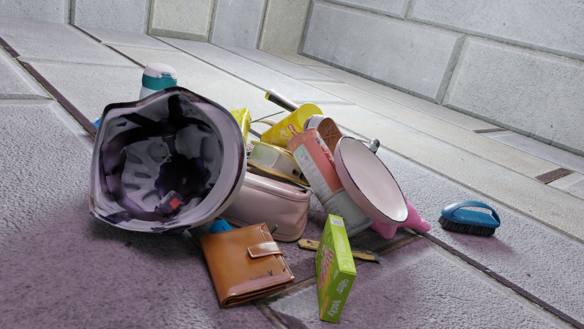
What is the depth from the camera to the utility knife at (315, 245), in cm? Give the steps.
Edges: (297, 242), (378, 257)
True size parallel to the image plane ≈ 14.6 cm
Apparent size = √((378 - 297)² + (257 - 242)²) = 82 px
Focal length ≈ 420 px
Distance = focal length × true size / apparent size = 420 × 14.6 / 82 = 74.8 cm
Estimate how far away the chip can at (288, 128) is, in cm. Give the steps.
Edges: (268, 143), (318, 106)
True size parallel to the image plane ≈ 15.4 cm
Apparent size = √((318 - 268)² + (143 - 106)²) = 62 px
Distance = focal length × true size / apparent size = 420 × 15.4 / 62 = 104.3 cm
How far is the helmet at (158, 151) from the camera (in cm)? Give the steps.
Edges: (90, 162), (246, 162)
True size parallel to the image plane ≈ 25.1 cm
Apparent size = 246 - 90 = 156 px
Distance = focal length × true size / apparent size = 420 × 25.1 / 156 = 67.6 cm
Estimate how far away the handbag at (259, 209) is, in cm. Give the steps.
Edges: (236, 195), (307, 222)
True size parallel to the image plane ≈ 14.9 cm
Apparent size = √((307 - 236)² + (222 - 195)²) = 76 px
Distance = focal length × true size / apparent size = 420 × 14.9 / 76 = 82.3 cm
